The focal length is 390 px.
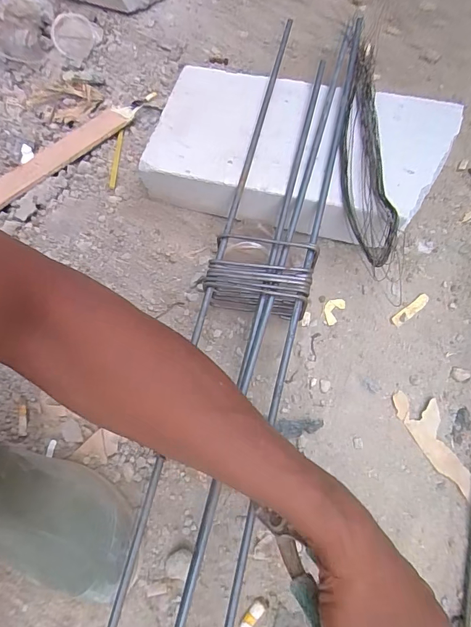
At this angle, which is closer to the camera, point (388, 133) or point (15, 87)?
point (388, 133)

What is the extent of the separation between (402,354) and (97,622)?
456mm

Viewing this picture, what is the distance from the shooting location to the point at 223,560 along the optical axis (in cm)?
42.3

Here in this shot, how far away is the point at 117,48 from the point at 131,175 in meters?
0.284

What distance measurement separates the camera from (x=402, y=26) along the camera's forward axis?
0.616 meters

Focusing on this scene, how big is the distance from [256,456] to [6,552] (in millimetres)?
292

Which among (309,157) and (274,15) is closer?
(309,157)

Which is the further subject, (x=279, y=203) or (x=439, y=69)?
(x=439, y=69)

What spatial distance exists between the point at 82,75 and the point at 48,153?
0.171m

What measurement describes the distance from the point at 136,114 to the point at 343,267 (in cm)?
41.5

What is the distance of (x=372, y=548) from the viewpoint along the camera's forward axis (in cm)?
24.8

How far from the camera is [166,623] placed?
16.01 inches

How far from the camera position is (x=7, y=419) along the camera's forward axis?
18.63 inches

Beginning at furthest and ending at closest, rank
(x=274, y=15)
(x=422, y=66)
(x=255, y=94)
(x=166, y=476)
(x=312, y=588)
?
(x=274, y=15)
(x=422, y=66)
(x=255, y=94)
(x=166, y=476)
(x=312, y=588)

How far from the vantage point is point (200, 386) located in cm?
25.0

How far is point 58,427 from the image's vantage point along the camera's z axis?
0.463m

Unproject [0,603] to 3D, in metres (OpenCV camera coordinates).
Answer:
(-0.253, 0.312, 0.416)

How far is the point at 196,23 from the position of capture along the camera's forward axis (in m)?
0.690

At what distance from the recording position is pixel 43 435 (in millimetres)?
460

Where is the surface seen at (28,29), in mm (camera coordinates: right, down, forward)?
(-353, -486, 660)

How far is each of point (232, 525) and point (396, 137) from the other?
1.628 feet

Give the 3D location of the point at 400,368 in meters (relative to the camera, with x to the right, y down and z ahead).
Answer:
(0.205, 0.069, 0.480)

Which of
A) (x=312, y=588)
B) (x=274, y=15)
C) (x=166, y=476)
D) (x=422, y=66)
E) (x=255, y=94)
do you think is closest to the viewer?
(x=312, y=588)
